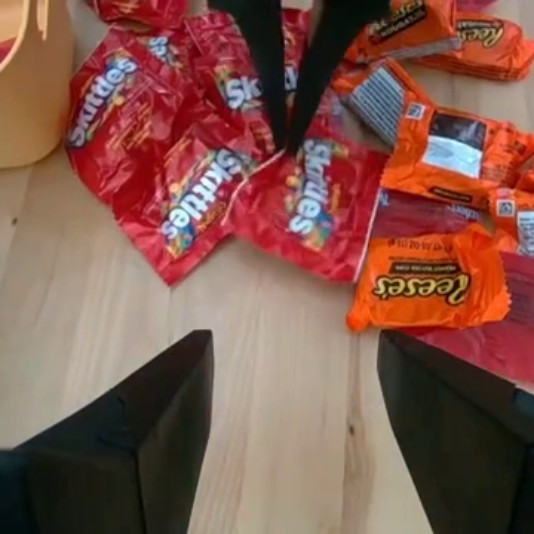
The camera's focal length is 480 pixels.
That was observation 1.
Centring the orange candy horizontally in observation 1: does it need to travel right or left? left
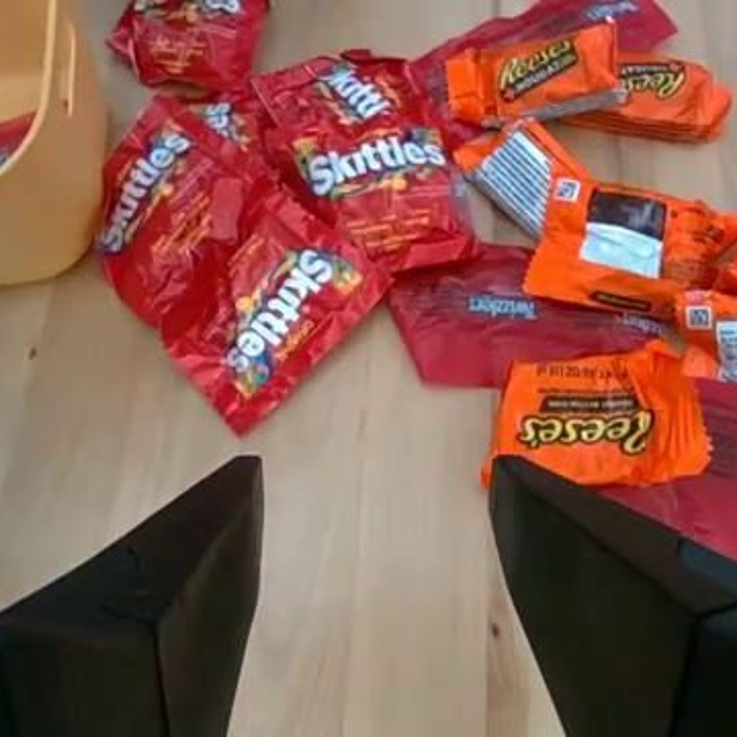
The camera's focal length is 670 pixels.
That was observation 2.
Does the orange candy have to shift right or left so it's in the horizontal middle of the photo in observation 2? left
